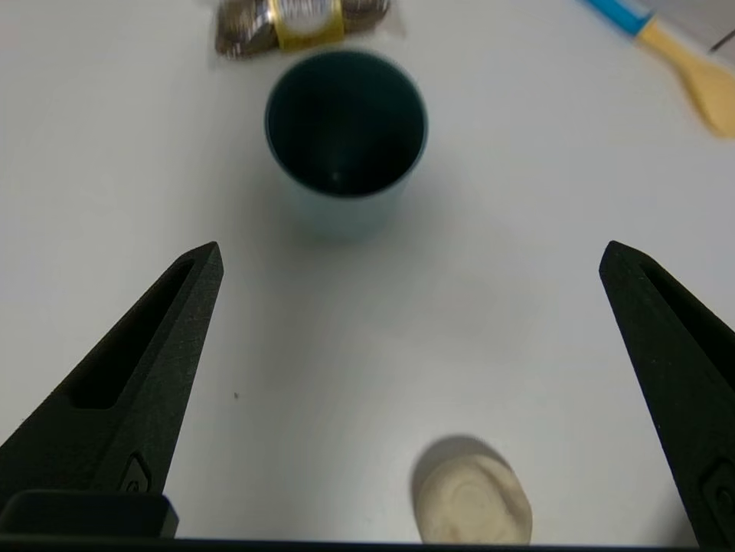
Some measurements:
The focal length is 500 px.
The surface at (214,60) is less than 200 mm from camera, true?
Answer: no
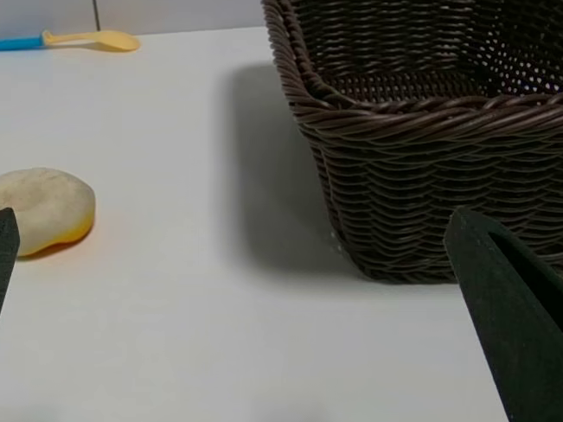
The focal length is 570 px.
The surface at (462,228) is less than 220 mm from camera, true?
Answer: yes
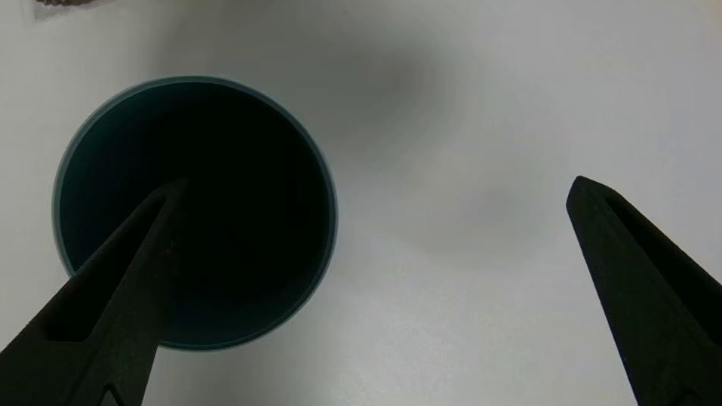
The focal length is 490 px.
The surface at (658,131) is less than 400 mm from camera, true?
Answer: yes
